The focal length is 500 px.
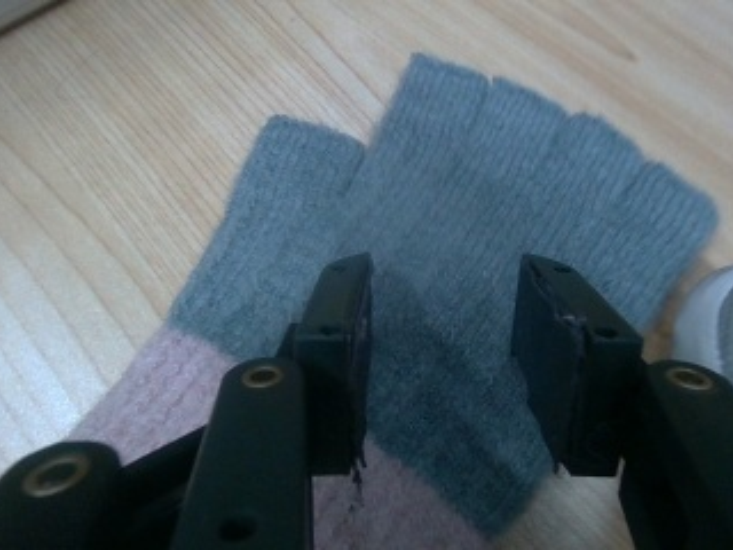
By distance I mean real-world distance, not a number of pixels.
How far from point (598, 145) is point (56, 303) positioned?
146 mm

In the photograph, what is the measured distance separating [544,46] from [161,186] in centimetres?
12.3

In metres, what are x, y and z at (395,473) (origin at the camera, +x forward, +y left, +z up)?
(0.098, -0.006, -0.039)

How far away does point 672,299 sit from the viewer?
117 millimetres

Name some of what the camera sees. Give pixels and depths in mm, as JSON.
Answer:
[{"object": "grey palm", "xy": [484, 207], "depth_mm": 114}]

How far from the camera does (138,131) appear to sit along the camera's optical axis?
0.145 m

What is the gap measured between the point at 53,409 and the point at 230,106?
9.1cm

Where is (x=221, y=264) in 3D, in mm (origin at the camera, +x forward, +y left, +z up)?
(128, 37, 3)

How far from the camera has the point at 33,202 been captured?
0.450ft

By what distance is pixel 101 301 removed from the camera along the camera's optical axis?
0.126 metres

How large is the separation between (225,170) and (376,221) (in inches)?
2.04

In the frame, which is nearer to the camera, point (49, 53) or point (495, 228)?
point (495, 228)

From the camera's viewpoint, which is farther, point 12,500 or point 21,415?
point 21,415

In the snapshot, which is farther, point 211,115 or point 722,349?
point 211,115

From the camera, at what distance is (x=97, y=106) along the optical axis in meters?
0.148

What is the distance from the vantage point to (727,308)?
9.8cm

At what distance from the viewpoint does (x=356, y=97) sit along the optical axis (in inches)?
5.82

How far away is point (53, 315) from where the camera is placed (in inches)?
4.94
